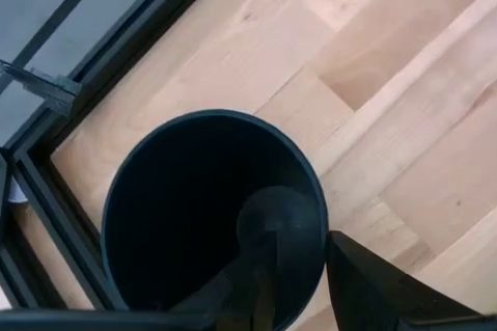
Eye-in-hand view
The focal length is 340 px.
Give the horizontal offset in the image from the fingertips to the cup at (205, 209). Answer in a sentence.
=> Seen from the wrist camera, the cup at (205, 209) is offset from the fingertips by 4.0 centimetres to the left.
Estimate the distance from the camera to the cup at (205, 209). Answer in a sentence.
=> The z-distance from the camera to the cup at (205, 209) is 16.0 centimetres.
